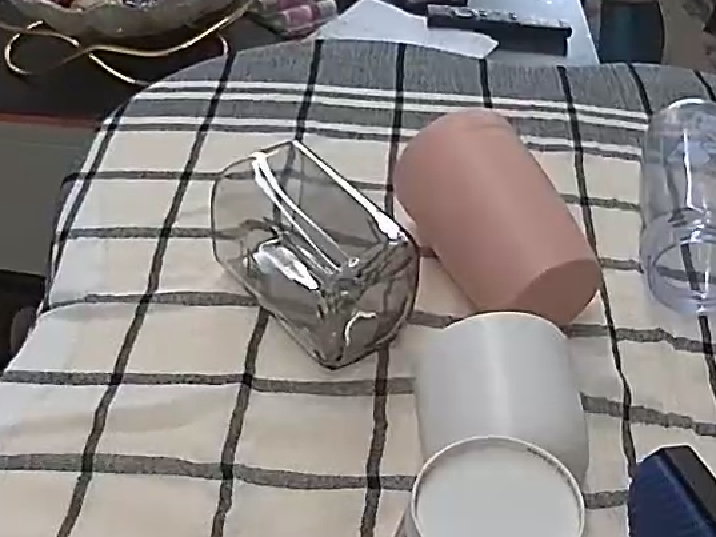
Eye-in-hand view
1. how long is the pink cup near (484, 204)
roughly 12.0 centimeters
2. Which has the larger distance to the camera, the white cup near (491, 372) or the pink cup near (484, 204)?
the pink cup
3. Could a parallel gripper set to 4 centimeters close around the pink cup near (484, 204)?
no
